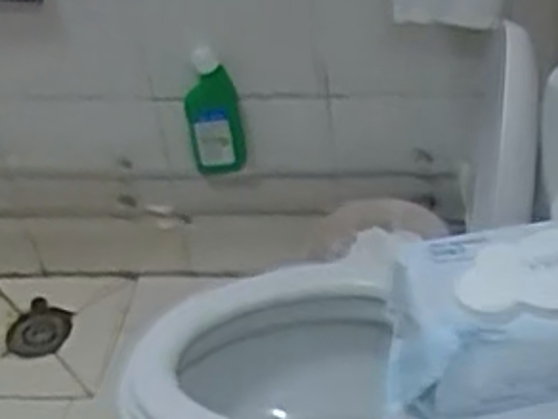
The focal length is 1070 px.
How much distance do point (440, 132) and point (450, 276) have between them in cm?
117.0

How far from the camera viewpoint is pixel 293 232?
6.564 ft

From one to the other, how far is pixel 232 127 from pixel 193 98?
83 mm

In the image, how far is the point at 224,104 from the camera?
6.173 feet

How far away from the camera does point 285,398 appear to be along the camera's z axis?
148.7 centimetres

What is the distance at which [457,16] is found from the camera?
5.198 ft

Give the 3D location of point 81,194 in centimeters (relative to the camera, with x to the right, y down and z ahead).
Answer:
(-37.6, -3.0, 208.0)

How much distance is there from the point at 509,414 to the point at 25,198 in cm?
159.7

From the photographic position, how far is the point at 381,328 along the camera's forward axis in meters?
1.537

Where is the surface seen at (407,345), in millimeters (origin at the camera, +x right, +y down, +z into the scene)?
(80, 85, 665)

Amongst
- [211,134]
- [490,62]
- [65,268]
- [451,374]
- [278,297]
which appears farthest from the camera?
[65,268]

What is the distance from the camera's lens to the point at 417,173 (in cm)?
192.7

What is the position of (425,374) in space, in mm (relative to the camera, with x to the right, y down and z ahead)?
(90, 101, 657)

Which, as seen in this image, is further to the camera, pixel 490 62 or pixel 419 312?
pixel 490 62

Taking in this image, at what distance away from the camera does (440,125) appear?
1801 millimetres

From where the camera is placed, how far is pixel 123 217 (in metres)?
2.098

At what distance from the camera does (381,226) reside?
1851mm

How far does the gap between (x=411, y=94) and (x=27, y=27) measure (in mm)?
660

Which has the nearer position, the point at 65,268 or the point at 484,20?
the point at 484,20

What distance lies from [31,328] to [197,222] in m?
0.413

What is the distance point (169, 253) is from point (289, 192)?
0.319 meters

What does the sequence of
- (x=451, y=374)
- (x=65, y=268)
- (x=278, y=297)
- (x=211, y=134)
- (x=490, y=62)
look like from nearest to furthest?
1. (x=451, y=374)
2. (x=278, y=297)
3. (x=490, y=62)
4. (x=211, y=134)
5. (x=65, y=268)

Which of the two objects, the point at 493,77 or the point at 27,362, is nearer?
the point at 493,77
